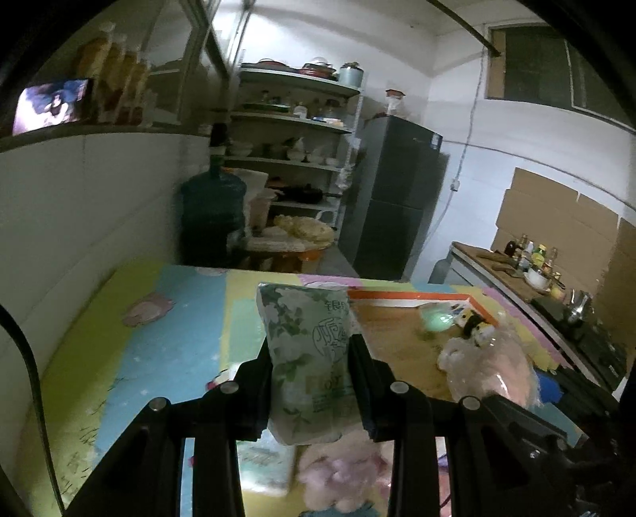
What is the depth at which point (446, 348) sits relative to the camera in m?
0.30

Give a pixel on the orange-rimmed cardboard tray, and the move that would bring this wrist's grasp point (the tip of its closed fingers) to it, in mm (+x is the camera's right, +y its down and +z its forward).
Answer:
[409, 296], offset (166, -1, 280)

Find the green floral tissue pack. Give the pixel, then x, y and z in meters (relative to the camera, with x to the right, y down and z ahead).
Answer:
(308, 358), at (-0.003, 0.034, 0.099)

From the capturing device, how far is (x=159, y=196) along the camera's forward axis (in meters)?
0.59

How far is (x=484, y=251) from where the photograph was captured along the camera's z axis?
1201 mm

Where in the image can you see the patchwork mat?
(158, 350)

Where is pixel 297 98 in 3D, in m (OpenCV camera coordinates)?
(-0.166, -1.575, 1.724)

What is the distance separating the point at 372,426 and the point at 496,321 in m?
0.45

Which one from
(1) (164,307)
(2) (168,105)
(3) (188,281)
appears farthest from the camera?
(2) (168,105)

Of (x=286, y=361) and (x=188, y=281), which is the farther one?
(x=188, y=281)

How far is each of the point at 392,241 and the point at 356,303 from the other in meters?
1.91

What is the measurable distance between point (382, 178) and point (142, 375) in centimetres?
194.7

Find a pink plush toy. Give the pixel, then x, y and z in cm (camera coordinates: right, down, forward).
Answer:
(338, 473), at (1.7, 14.5, 13.7)

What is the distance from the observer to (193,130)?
912 millimetres

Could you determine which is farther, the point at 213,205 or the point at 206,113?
the point at 206,113

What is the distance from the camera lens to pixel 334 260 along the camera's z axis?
1.26 metres

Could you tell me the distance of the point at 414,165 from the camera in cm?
175.3

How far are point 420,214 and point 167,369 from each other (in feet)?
7.46

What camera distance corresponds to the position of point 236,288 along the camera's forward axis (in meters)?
0.39

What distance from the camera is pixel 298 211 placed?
2.08 meters

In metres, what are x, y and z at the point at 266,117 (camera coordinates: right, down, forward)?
(-0.365, -1.196, 1.507)
